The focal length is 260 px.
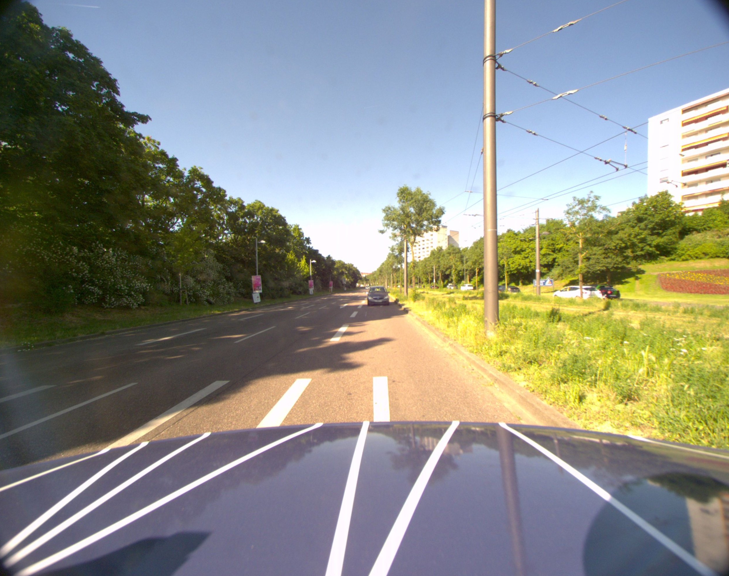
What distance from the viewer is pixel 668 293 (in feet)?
91.0

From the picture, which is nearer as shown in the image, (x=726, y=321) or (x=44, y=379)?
(x=44, y=379)

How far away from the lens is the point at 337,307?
72.2 feet

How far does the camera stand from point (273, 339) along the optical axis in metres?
8.86

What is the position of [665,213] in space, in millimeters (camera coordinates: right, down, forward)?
(38143, -9343, 33255)

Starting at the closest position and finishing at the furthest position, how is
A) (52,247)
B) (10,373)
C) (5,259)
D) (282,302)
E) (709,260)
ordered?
(10,373) < (5,259) < (52,247) < (282,302) < (709,260)

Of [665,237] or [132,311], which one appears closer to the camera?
[132,311]

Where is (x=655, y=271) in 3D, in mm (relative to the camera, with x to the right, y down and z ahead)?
(37594, -2137, 33916)

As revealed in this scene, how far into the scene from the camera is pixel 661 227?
38.5m

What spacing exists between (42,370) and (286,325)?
7174mm

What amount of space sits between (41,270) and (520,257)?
54.9 meters

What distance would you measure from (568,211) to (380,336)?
62.8 feet

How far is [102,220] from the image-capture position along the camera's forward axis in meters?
10.8

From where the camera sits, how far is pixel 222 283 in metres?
26.5

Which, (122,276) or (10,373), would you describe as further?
(122,276)

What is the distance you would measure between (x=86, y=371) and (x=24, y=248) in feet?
37.7

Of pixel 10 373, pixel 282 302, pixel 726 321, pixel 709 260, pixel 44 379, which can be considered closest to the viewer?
pixel 44 379

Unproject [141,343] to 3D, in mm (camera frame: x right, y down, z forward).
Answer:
(-7535, 1885, 9025)

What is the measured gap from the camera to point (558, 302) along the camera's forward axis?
17201mm

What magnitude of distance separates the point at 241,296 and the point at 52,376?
2385 centimetres

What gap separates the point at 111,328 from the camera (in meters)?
11.6

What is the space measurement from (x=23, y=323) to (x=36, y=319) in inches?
19.6

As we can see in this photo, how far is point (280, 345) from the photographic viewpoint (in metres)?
7.93
